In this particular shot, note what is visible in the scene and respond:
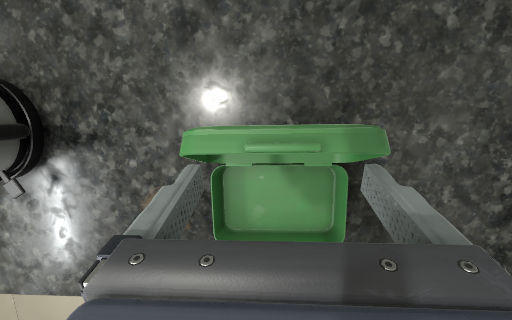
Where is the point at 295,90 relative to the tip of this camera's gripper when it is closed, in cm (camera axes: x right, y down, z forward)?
(4.6, -12.2, 21.7)

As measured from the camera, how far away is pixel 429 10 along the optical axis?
1.142ft

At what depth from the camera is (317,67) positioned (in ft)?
1.220

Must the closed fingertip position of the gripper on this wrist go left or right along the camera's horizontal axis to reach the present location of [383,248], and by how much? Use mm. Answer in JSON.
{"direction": "right", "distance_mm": 21}

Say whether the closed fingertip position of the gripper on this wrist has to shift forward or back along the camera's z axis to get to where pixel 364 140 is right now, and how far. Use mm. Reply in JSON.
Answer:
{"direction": "forward", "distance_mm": 54}

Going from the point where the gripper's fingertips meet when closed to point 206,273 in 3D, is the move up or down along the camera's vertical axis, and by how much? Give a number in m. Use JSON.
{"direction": "down", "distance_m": 0.019}

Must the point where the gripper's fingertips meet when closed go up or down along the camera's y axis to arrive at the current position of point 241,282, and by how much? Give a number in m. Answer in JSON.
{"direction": "down", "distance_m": 0.020}

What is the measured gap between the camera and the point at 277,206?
16.28 inches

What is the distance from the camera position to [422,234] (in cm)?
9.6

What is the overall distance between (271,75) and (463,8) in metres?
0.290

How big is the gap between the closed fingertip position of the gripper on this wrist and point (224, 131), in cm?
8.8

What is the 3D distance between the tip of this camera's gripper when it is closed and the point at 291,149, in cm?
5.7

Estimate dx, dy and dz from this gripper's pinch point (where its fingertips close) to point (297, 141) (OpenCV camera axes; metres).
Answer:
(0.021, -0.029, 0.058)

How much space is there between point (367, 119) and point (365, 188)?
26.5 cm

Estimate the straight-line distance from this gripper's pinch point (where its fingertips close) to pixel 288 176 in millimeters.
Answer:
243

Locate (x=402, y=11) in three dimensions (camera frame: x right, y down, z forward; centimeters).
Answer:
(21.5, -21.8, 35.0)

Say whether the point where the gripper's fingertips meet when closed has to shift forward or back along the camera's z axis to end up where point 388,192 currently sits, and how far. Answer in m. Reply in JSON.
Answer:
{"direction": "back", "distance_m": 0.039}

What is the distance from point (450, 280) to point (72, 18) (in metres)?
0.533

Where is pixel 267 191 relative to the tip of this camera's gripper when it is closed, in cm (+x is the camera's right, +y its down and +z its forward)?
(0.3, 4.2, 24.7)

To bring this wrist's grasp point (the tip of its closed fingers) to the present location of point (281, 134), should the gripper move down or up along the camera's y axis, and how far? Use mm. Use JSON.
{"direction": "up", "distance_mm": 35}
